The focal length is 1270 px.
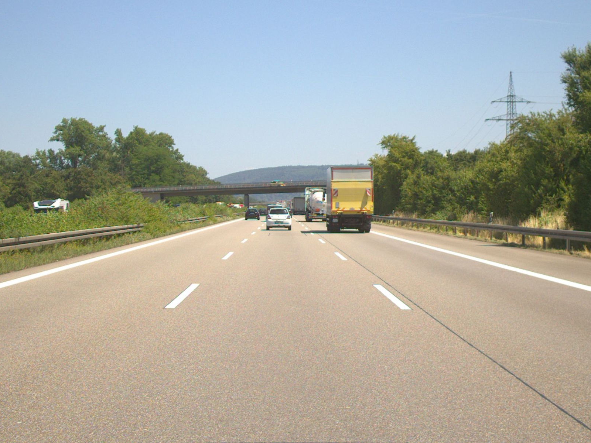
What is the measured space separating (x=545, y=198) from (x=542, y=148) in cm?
398

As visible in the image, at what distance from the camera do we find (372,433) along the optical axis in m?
8.49

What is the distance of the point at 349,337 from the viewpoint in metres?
14.7

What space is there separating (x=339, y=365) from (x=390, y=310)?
6387 millimetres

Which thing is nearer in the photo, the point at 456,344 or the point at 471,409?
the point at 471,409

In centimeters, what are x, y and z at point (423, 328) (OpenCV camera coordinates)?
(160, 134, 1584)

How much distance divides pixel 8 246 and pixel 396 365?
1835 centimetres

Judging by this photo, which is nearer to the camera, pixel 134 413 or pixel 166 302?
pixel 134 413

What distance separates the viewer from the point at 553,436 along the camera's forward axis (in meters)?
8.49

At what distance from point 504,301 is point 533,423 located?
1127 cm

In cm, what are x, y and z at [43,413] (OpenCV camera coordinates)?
(-184, 139, 923)

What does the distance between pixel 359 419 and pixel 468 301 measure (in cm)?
1145

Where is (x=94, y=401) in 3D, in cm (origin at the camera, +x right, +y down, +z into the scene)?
(-158, 141, 995)

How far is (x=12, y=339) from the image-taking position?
1438 cm

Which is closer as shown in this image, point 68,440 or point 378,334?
point 68,440

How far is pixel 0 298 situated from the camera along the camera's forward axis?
2049 cm

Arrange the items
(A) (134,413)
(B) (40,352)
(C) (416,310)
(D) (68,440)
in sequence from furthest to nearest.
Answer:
1. (C) (416,310)
2. (B) (40,352)
3. (A) (134,413)
4. (D) (68,440)

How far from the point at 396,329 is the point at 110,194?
4654 cm

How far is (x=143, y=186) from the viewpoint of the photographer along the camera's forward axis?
6400 centimetres

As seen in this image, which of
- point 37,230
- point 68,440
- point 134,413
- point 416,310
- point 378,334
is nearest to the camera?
point 68,440

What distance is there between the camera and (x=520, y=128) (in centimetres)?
6523

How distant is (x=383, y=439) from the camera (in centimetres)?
835

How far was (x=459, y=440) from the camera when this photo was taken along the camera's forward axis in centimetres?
826
